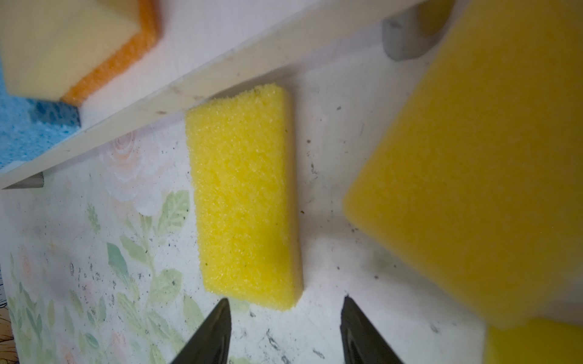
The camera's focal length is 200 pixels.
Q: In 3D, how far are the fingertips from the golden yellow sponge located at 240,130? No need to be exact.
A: 0.09 m
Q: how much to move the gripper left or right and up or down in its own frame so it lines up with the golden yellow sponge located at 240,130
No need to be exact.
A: 0.02 m to the left; 0.06 m up
